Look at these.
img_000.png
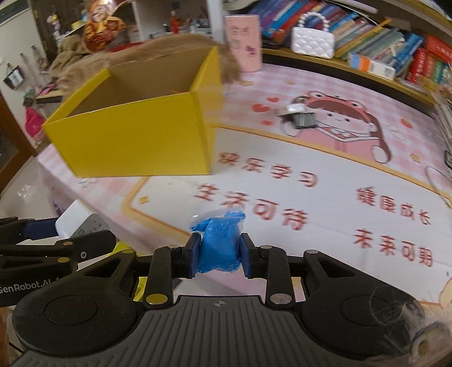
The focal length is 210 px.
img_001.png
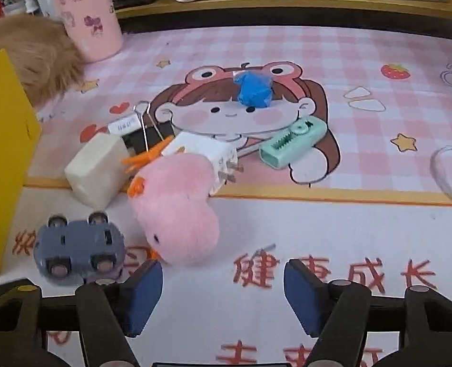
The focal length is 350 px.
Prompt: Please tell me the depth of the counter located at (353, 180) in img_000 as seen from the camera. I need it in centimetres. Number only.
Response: 24.6

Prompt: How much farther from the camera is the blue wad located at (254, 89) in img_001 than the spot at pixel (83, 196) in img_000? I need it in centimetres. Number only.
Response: 6.8

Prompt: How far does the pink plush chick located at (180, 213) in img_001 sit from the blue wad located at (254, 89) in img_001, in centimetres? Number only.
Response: 18.0

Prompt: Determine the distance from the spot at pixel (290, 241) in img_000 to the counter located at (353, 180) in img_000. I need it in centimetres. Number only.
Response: 13.3

